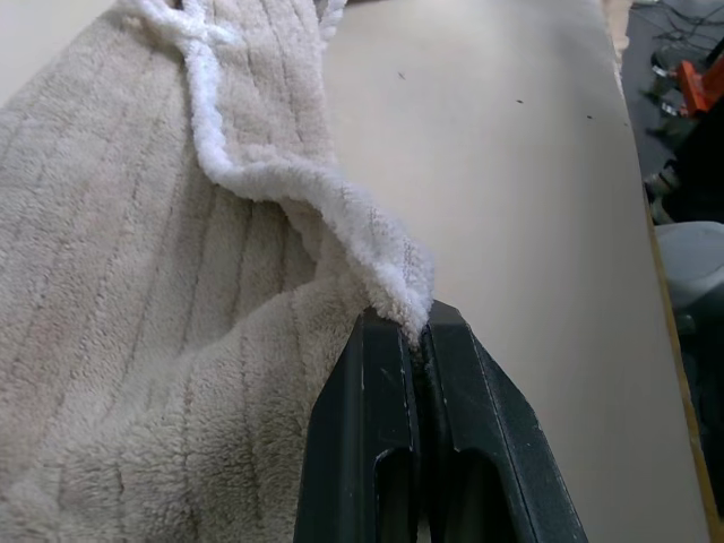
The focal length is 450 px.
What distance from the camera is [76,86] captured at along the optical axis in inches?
5.95

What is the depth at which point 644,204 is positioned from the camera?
195 millimetres

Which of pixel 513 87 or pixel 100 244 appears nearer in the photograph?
pixel 100 244

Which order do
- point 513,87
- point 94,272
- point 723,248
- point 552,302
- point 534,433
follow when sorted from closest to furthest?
1. point 534,433
2. point 94,272
3. point 552,302
4. point 513,87
5. point 723,248

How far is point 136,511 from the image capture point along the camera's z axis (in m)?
0.08

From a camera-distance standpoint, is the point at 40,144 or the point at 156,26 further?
the point at 156,26

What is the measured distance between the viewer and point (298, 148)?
170mm

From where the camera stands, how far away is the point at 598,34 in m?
0.28

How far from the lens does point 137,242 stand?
0.413ft

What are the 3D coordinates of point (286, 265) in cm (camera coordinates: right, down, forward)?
(-2.2, -0.2, 13.0)

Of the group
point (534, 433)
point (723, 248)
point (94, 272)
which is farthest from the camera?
point (723, 248)

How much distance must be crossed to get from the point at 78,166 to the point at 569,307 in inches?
6.49

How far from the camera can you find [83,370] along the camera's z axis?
3.99 inches

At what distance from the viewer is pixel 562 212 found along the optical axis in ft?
0.60

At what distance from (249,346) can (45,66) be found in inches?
5.18

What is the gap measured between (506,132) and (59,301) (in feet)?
0.61

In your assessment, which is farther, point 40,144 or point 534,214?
point 534,214

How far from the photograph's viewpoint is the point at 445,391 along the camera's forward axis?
2.55 inches

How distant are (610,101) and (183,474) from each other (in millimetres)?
263

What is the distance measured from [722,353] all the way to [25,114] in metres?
0.40

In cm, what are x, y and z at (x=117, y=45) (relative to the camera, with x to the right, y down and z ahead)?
(-9.4, -8.8, 17.0)

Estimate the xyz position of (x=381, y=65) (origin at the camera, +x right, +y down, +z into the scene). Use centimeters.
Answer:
(1.0, -10.2, 21.7)

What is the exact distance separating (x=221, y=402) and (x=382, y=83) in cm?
17.1
